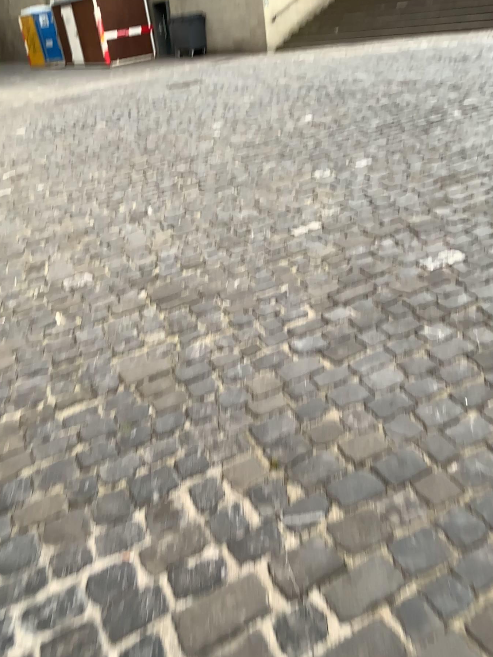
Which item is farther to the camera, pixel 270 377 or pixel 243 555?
pixel 270 377

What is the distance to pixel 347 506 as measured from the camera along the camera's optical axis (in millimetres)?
1710

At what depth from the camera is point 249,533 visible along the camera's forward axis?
1.69 meters

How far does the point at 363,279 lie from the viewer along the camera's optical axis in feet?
9.57

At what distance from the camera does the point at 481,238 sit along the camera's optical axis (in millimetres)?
3132

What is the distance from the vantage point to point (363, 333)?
2.48 meters

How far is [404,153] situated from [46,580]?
4.21 m

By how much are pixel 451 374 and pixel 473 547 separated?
0.76 m

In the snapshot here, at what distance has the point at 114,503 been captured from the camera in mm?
1873

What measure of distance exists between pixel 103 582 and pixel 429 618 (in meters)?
0.87

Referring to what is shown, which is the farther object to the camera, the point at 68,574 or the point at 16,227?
the point at 16,227

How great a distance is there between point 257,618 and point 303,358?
1.14 m

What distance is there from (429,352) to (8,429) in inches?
66.0

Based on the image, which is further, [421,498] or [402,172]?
[402,172]

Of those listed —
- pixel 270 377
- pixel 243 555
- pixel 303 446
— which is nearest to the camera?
pixel 243 555

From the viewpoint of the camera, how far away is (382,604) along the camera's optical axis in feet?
4.68

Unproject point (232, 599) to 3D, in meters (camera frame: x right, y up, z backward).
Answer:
(-0.04, -0.70, -1.52)

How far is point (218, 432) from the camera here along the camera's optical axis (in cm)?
209

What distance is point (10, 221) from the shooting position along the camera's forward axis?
15.4 ft

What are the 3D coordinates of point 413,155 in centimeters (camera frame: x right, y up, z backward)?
(133, 138, -468)

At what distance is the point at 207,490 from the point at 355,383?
708mm

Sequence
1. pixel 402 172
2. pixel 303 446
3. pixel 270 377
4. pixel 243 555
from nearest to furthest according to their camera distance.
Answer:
pixel 243 555 → pixel 303 446 → pixel 270 377 → pixel 402 172

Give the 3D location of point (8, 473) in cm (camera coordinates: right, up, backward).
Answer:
(-85, -52, -208)
